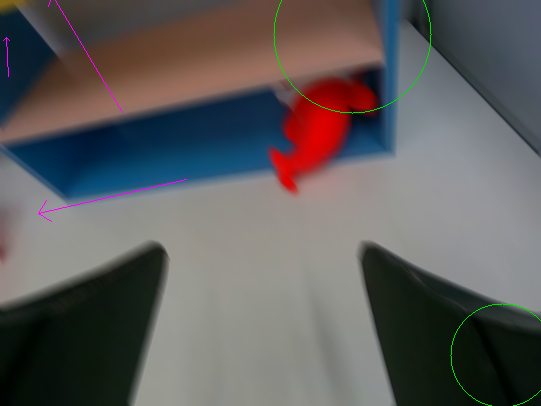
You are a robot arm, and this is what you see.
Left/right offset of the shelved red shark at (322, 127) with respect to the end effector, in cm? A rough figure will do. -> 6 to the right
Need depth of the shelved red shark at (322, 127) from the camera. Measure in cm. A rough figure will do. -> 38
